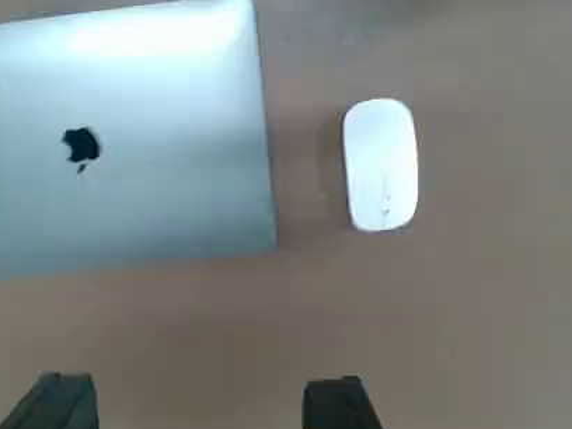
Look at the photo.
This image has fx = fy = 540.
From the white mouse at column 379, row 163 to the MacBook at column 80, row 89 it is 252 mm.
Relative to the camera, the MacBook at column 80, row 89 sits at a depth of 425 mm.
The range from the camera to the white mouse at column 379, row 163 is 461 mm.
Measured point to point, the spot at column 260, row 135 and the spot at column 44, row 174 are 185 mm apart.
